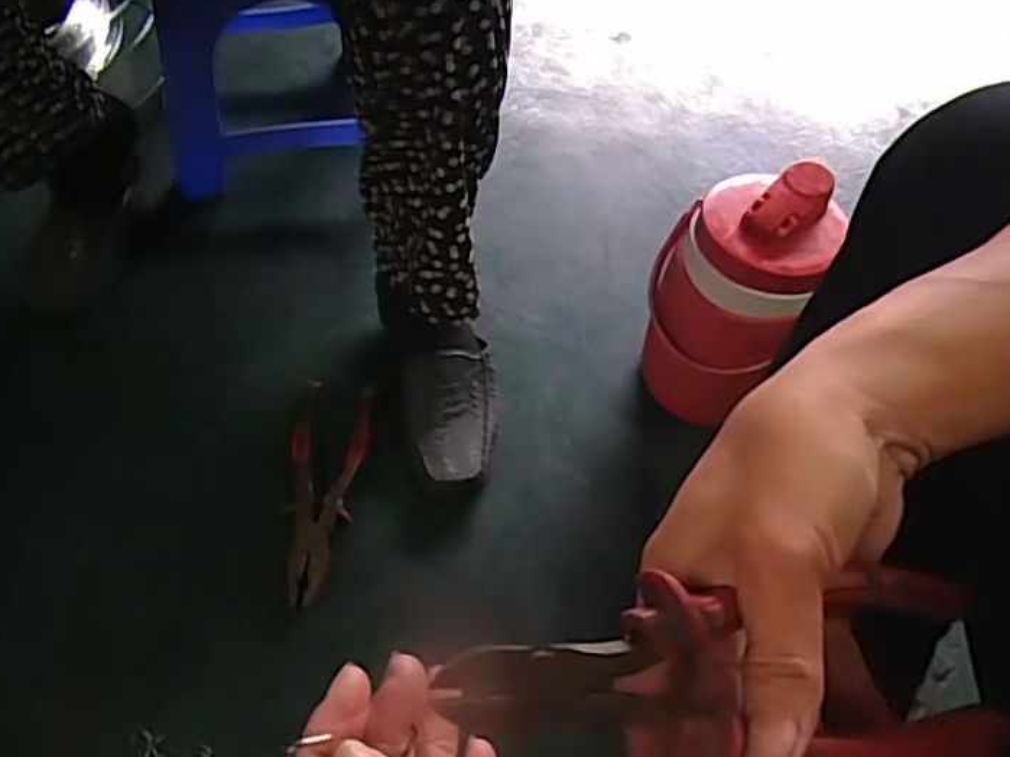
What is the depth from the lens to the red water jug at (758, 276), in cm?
65.6
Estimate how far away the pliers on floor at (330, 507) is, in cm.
66.7
